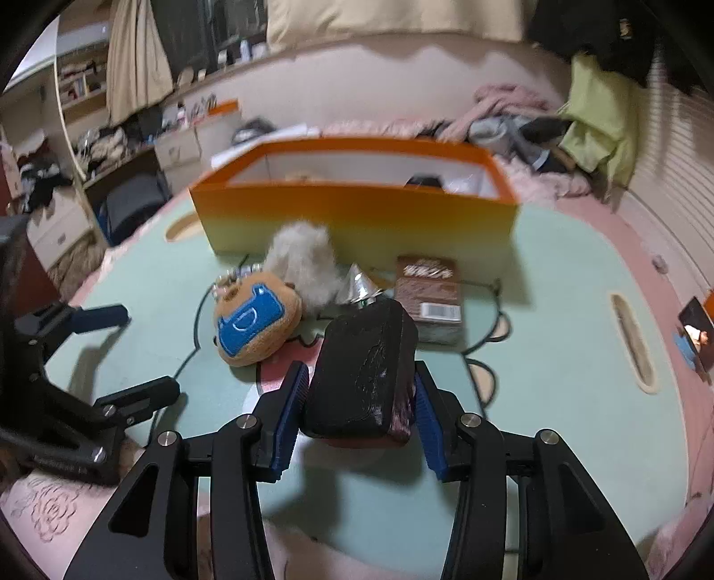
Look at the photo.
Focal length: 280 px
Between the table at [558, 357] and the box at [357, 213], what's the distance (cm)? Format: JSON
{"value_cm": 15.5}

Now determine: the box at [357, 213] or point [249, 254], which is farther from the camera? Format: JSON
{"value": "point [249, 254]"}

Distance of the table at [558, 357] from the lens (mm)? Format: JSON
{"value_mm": 130}

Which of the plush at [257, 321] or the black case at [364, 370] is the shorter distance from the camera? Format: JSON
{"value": "black case"}

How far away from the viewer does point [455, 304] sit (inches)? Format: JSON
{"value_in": 5.6}

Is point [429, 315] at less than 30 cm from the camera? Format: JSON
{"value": true}

